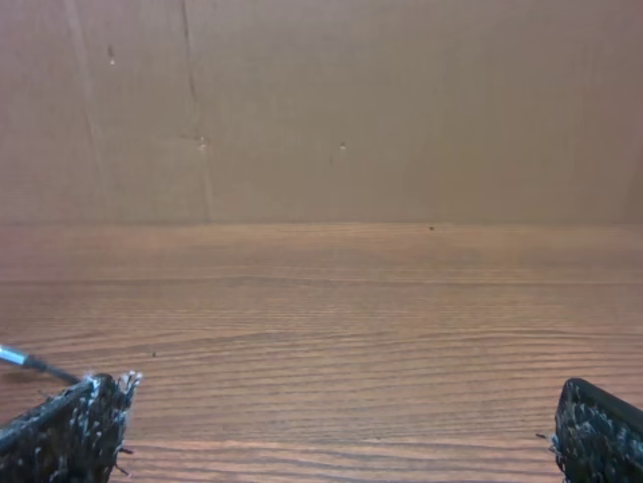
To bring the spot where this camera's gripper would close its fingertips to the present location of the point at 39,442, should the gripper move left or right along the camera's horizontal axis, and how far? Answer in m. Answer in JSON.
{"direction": "left", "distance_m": 0.050}

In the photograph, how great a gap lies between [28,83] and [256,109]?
0.295 metres

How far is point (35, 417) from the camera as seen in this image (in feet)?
0.241

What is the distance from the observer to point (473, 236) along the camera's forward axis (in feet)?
1.898

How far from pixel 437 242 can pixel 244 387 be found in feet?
1.077

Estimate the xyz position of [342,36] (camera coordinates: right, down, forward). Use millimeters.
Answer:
(26, -253, 534)

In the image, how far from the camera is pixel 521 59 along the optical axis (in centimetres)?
53.1

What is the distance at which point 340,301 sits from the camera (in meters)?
0.452

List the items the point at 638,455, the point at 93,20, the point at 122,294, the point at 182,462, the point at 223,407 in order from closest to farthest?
the point at 638,455
the point at 182,462
the point at 223,407
the point at 122,294
the point at 93,20

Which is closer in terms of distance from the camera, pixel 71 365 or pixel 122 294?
pixel 71 365

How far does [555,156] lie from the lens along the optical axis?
579 mm

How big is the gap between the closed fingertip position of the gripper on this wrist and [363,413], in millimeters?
244

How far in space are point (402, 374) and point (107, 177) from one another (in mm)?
499

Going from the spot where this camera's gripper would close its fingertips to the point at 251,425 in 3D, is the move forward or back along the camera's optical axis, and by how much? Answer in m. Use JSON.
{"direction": "forward", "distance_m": 0.219}

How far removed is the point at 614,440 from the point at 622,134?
24.82 inches

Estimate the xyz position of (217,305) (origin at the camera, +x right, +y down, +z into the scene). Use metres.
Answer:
(-0.105, 0.065, 0.452)

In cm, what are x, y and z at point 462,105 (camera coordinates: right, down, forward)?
(18.6, -17.8, 55.9)

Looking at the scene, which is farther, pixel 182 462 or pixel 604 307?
pixel 604 307

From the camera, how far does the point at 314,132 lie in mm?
585

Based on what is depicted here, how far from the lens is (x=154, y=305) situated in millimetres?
456

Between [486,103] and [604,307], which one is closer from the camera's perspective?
[604,307]

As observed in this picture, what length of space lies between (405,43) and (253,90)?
20.1cm

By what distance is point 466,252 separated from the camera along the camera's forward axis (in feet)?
1.769

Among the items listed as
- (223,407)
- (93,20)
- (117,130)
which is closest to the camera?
(223,407)

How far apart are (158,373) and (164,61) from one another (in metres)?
0.394

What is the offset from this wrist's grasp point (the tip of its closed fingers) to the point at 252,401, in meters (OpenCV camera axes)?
(-0.057, 0.088, 0.240)

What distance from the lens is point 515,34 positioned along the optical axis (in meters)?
0.520
